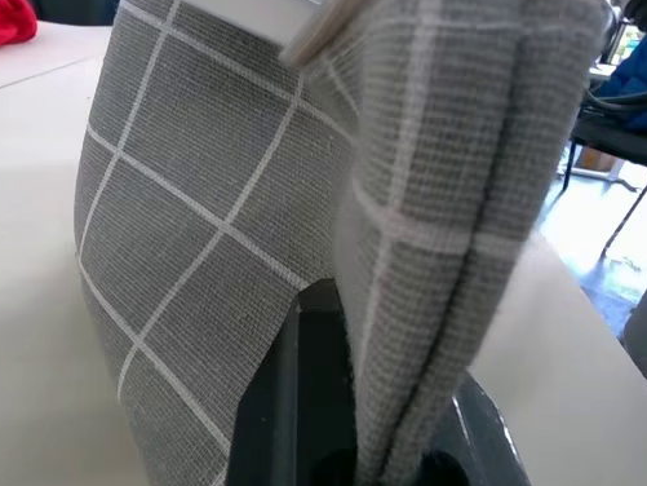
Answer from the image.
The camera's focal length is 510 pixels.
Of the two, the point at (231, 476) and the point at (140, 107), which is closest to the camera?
The point at (231, 476)

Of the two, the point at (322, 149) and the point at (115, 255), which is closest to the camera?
The point at (322, 149)

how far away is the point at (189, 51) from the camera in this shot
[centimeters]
11.3 cm

